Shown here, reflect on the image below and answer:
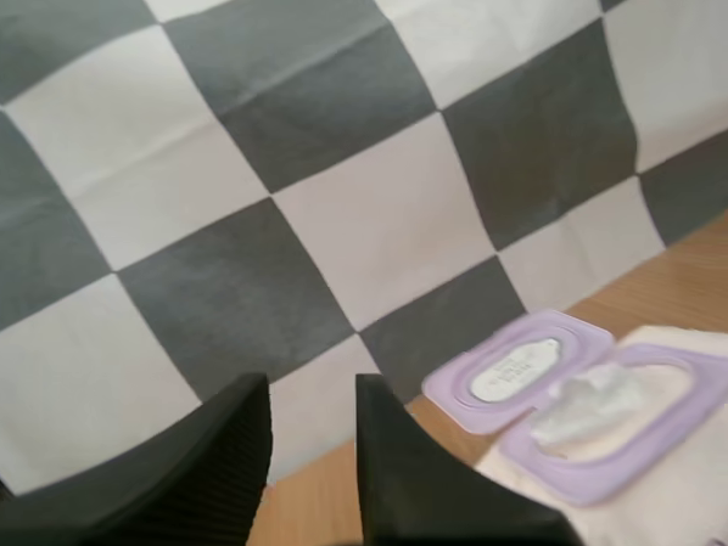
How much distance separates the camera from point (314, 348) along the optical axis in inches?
17.43

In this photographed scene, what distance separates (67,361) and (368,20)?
1.263ft

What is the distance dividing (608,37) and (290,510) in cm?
48.3

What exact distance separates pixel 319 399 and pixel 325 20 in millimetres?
329

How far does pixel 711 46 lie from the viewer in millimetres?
413

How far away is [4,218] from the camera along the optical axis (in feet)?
1.257

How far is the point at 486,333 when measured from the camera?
1.521 ft

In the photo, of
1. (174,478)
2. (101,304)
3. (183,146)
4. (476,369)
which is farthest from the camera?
(101,304)

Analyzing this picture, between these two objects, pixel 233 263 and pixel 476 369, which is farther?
pixel 233 263

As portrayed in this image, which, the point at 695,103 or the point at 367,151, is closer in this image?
the point at 367,151

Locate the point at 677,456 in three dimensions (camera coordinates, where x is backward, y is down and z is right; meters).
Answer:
(-0.197, 0.077, 0.131)

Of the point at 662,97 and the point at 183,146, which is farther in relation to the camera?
the point at 662,97

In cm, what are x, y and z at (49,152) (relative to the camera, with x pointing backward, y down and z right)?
(-37.5, -9.7, -25.3)

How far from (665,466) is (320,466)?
318mm

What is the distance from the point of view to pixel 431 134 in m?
0.386

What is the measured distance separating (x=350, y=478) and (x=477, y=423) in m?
0.193

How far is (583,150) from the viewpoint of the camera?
0.422 meters

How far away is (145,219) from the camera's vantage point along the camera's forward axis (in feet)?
1.296

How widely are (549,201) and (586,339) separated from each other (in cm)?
19.1

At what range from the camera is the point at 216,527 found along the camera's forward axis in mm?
83

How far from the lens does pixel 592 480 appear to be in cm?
20.4

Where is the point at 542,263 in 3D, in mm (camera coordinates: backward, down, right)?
(-458, -10, 172)

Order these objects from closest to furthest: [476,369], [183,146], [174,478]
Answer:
[174,478], [476,369], [183,146]
